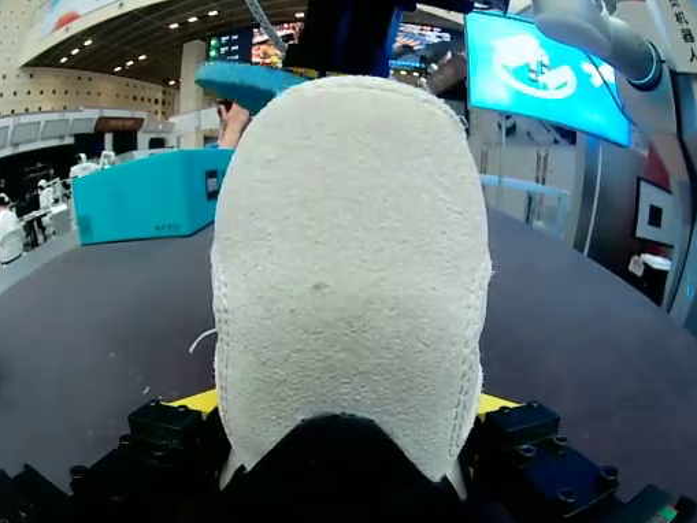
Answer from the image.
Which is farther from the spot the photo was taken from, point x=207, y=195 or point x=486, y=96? point x=486, y=96
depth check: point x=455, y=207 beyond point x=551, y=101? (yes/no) no
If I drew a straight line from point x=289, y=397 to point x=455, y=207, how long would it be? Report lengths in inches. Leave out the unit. 2.2
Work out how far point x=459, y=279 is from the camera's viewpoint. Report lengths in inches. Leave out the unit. 2.4
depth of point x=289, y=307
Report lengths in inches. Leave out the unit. 2.3
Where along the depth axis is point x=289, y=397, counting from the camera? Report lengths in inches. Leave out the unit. 2.3
